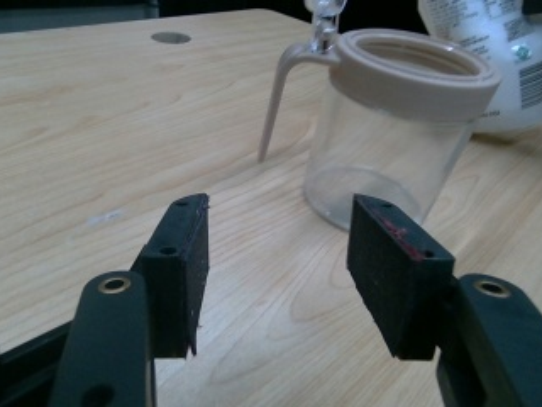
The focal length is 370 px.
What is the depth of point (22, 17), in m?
1.38
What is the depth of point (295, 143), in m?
0.29
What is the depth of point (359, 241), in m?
0.10
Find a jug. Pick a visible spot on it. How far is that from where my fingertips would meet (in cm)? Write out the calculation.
Where the fingertips would meet: at (275, 228), depth ≈ 11.4 cm
Jug: at (412, 87), depth ≈ 15.4 cm
Forward = object depth - fingertip depth = 15.4 - 11.4 = 4.0 cm
Right of the fingertips ≈ 6.1 cm
Down from the fingertips ≈ -5.7 cm
Total distance = √(forward² + right² + down²) = √(4.0² + 6.1² + (-5.7)²) = 9.3 cm
